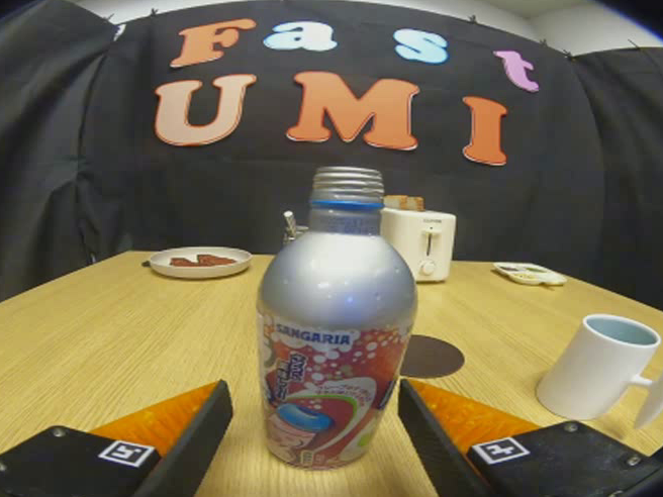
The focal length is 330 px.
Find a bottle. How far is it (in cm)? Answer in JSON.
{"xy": [339, 291], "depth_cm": 10.9}
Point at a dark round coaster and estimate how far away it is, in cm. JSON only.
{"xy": [433, 359], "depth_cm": 25.7}
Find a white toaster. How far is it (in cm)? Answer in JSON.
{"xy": [414, 230], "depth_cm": 51.6}
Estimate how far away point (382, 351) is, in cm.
11.5
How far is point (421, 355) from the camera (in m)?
0.265
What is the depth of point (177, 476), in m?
0.073
